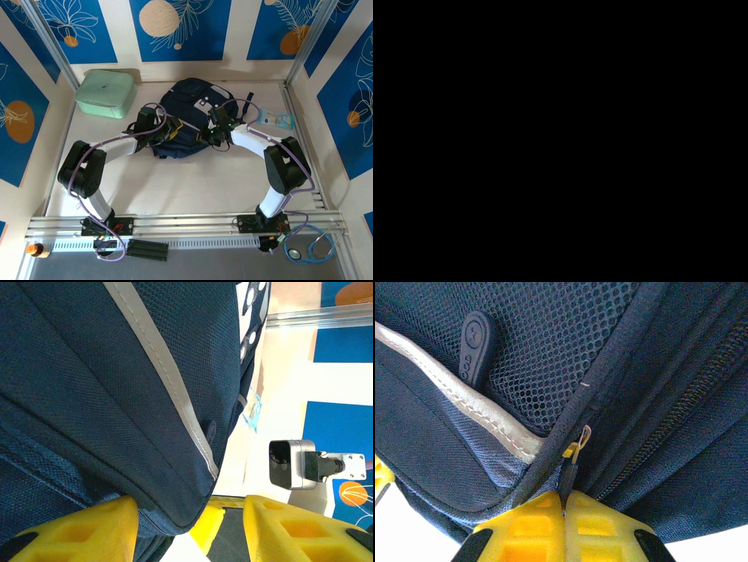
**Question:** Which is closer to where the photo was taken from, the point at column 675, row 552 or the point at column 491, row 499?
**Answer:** point at column 491, row 499

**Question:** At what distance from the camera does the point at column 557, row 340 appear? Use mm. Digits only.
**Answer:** 72

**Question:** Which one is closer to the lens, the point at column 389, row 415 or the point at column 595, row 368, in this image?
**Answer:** point at column 595, row 368

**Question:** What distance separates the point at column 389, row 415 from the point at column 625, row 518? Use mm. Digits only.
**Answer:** 122

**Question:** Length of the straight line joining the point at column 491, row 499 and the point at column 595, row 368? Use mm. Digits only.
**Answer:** 62

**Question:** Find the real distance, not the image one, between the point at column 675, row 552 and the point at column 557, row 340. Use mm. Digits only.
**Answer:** 140

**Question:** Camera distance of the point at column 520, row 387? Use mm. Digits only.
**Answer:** 79

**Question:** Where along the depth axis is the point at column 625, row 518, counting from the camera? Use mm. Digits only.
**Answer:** 70

